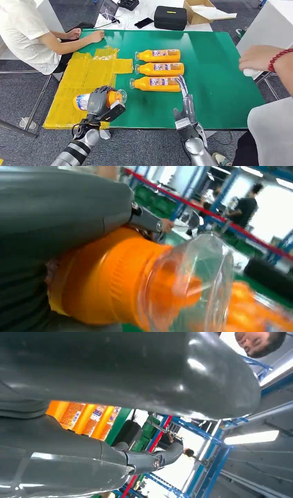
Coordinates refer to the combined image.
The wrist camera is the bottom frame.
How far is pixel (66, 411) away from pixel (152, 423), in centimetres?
206.6 centimetres
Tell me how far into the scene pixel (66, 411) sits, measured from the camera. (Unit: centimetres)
33.0 centimetres
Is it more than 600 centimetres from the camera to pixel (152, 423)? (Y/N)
N
